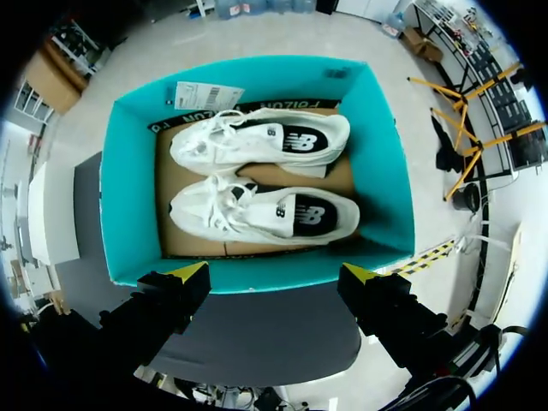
How far does the camera sit from the spot at pixel (267, 342) (cm)? A rough figure will do. Say it as you would aloud.
Thirty centimetres
Say the depth of the spot at pixel (190, 100). (in cm) A rough figure will do. Say it as you would aloud.
Twenty-five centimetres
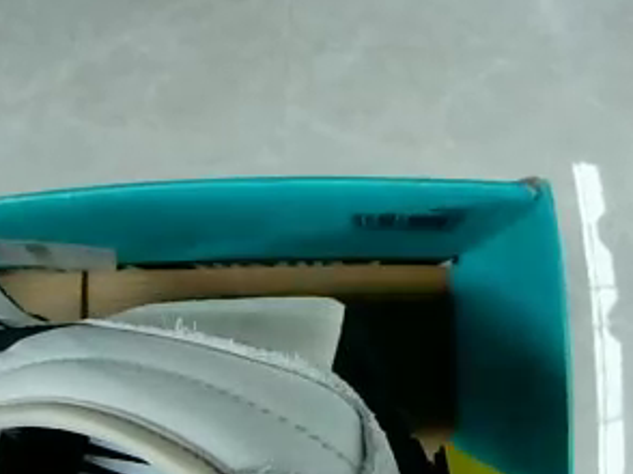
How far does the camera sit from the spot at pixel (231, 203) (cm)? A rough figure will do. Say it as you would aloud.
Sixteen centimetres
Say the depth of the spot at pixel (586, 18). (in cm) A rough figure will do. Say it as you would aloud.
One hundred twenty-one centimetres
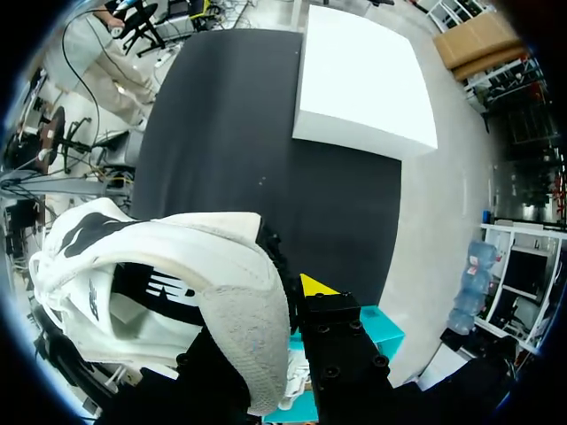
How far does the camera sit from the spot at pixel (347, 175) (cm)? A rough figure will do. Say it as you would aloud.
Forty-two centimetres
Say the depth of the spot at pixel (189, 102). (in cm) A rough figure will do. Say it as you would aloud.
Thirty-eight centimetres
